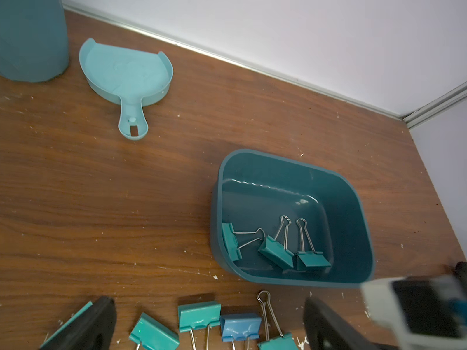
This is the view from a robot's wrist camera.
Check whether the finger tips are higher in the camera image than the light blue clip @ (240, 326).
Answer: yes
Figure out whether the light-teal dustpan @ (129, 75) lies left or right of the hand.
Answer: left
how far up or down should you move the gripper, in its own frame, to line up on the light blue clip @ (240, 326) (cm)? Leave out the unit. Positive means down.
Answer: 17.3
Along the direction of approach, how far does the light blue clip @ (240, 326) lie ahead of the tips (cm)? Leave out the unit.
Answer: 8.6
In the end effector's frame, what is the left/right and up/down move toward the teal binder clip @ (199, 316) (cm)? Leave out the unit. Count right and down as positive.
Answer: -0.9, 15.3
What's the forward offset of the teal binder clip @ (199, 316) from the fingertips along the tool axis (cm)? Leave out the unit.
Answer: 8.5
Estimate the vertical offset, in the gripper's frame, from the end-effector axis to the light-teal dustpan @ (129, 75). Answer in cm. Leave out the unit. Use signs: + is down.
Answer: -9.5
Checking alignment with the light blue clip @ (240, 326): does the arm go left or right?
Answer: right
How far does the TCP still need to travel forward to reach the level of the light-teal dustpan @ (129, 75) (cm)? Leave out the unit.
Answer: 31.9
